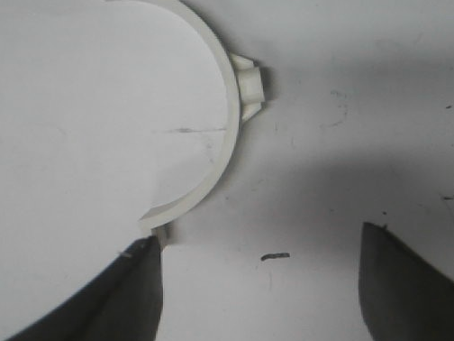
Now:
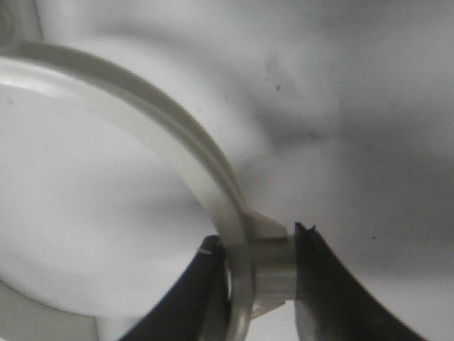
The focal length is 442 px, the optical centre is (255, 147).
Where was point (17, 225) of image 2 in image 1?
out of view
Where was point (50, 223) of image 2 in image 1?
out of view
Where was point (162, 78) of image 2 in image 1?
out of view
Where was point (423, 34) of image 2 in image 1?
out of view
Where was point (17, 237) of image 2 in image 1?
out of view
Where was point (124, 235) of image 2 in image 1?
out of view
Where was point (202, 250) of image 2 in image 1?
on the gripper
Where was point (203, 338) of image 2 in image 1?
on the gripper
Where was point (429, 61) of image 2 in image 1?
out of view
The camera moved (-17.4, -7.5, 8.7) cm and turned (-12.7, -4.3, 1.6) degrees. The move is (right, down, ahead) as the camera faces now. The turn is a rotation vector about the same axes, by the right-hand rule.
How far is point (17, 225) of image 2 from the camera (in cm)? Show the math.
Match in image 1: out of view, so can't triangulate
Estimated depth ~ 17.5 cm
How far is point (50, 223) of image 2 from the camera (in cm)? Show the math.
Match in image 1: out of view, so can't triangulate
Estimated depth ~ 17.3 cm
